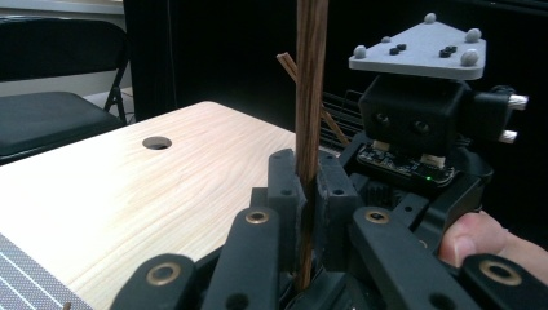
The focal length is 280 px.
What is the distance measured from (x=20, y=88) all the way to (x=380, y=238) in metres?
1.660

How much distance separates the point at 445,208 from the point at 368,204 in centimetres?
3.9

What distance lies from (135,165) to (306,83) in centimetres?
42.5

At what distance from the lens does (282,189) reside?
0.081 meters

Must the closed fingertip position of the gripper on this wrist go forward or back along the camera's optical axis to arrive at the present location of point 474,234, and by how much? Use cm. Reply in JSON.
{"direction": "forward", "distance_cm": 2.0}

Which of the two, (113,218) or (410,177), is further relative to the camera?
(113,218)

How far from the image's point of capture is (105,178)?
1.302 ft

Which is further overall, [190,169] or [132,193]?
[190,169]

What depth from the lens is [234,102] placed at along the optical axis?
55.98 inches

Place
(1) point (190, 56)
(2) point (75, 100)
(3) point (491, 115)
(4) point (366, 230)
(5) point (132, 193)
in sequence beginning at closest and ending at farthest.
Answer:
(4) point (366, 230) → (3) point (491, 115) → (5) point (132, 193) → (2) point (75, 100) → (1) point (190, 56)

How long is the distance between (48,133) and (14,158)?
4.33 inches

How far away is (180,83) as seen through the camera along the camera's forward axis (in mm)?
1573

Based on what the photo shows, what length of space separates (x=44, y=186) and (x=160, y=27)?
123.6cm

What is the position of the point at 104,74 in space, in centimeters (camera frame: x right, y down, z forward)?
(-95.8, -45.2, 156.3)

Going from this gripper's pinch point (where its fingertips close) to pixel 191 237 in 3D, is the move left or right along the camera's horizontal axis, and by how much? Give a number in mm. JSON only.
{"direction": "left", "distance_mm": 109}

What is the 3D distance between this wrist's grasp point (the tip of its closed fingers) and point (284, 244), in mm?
39

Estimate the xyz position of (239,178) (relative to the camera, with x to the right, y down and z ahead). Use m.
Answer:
(-0.057, 0.040, 0.461)

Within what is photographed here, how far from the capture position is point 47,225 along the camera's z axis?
31.2cm

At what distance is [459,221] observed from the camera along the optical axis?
13.9cm

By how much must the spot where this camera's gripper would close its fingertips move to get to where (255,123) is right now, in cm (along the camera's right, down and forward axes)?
(-5.5, -8.1, 54.9)

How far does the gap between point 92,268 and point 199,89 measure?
1.340 metres

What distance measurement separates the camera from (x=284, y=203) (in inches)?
3.06

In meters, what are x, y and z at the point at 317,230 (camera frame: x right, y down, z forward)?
(0.013, 0.024, 0.088)

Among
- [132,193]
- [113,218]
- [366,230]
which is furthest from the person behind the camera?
[132,193]

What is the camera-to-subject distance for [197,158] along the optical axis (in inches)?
19.23

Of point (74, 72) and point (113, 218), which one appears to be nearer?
point (113, 218)

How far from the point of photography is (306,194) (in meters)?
0.091
